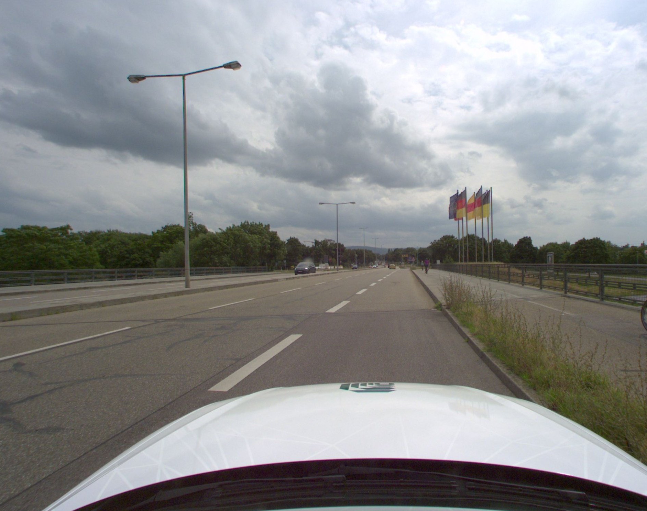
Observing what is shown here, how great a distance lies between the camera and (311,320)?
867cm

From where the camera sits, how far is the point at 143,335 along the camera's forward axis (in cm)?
723

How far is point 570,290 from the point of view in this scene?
1051 cm

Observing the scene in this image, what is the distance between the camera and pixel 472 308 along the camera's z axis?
25.9ft

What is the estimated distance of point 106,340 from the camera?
6.82 meters

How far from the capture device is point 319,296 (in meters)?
14.8

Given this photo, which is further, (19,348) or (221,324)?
(221,324)

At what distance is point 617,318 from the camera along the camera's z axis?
6355 millimetres

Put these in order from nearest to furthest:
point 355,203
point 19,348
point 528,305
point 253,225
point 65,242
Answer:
point 19,348 < point 528,305 < point 355,203 < point 253,225 < point 65,242

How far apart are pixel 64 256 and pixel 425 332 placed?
81.9m

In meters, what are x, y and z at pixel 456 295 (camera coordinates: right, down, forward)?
(3.47, 1.02, 8.31)

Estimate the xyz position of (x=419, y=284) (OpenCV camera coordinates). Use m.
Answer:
(6.85, 1.99, 22.89)

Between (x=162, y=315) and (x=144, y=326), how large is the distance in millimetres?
1632

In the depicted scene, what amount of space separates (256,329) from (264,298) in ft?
20.8

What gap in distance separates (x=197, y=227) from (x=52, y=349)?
242 ft

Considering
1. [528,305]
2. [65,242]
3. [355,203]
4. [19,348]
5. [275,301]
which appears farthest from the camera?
[65,242]

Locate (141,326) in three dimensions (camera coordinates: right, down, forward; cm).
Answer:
(-407, 160, 814)

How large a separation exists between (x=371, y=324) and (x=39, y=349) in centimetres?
620

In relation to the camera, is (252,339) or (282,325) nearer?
(252,339)

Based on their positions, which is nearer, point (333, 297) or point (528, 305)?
point (528, 305)

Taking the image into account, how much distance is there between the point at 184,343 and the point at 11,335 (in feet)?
12.3

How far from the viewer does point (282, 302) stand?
12.4 meters

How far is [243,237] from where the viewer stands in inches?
2256
